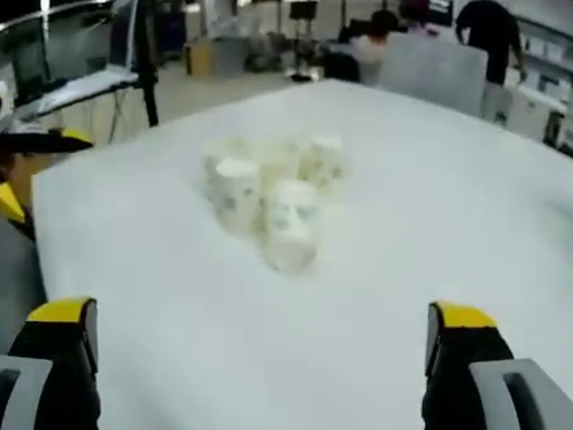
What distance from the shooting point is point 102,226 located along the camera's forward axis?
1.163ft

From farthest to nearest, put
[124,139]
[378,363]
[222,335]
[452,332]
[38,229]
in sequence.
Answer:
[124,139] → [38,229] → [222,335] → [378,363] → [452,332]

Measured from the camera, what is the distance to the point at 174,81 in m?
4.48

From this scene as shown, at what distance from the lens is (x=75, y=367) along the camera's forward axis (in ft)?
0.18

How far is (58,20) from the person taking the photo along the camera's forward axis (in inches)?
126.22

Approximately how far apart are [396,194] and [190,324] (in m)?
0.36

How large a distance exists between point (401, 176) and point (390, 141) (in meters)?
0.17

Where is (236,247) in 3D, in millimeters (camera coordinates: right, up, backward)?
(-60, -40, -340)

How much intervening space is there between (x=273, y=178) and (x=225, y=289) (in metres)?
0.15

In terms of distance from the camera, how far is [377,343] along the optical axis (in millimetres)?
241

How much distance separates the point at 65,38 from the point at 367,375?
647.6 centimetres

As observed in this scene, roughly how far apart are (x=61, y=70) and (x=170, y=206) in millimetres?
6040

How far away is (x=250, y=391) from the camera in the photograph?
20.4cm

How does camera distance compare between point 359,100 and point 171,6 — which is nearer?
point 359,100

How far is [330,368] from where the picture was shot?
0.729 ft

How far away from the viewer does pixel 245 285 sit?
0.971 feet

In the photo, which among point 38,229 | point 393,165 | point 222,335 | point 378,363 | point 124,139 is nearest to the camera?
point 378,363

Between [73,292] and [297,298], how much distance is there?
258 mm

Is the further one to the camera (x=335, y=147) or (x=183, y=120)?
(x=183, y=120)

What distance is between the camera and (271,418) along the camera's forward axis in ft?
0.61

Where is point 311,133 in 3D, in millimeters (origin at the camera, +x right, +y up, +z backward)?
(59, 185, -634)

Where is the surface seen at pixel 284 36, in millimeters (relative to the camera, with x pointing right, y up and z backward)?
(28, 3116, -4324)
